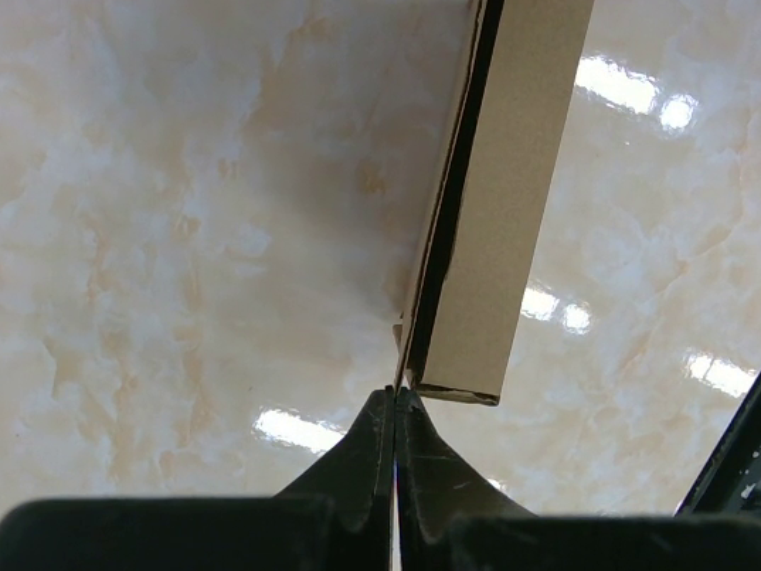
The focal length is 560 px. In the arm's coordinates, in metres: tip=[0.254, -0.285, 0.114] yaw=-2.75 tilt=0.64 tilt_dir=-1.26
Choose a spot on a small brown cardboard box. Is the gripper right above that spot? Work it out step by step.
Small brown cardboard box: at (525, 36)
Spot straight below the gripper: (386, 324)
Error right in the image ≈ 0.033 m
Error up in the image ≈ 0.092 m
Image right, in the arm's axes = (cos(yaw), sin(yaw)) = (cos(-2.75), sin(-2.75)) = (-0.924, -0.382)
Image up, in the arm's axes = (-sin(yaw), cos(yaw)) = (0.382, -0.924)
Move = error right * image right + error up * image up = 0.033 * (-0.924, -0.382) + 0.092 * (0.382, -0.924) = (0.005, -0.098) m
Goal = tip + move = (0.254, -0.285) + (0.005, -0.098) = (0.259, -0.383) m
Length of the move = sqrt(0.005^2 + (-0.098)^2) = 0.098 m
Lined up (within 0.02 m)? 0.098 >= 0.02, so no
